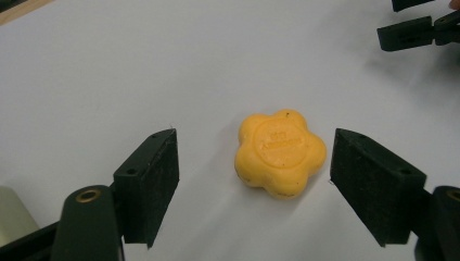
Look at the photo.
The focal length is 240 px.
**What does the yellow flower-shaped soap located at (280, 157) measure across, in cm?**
5.8 centimetres

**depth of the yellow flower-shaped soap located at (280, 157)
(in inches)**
6.1 inches

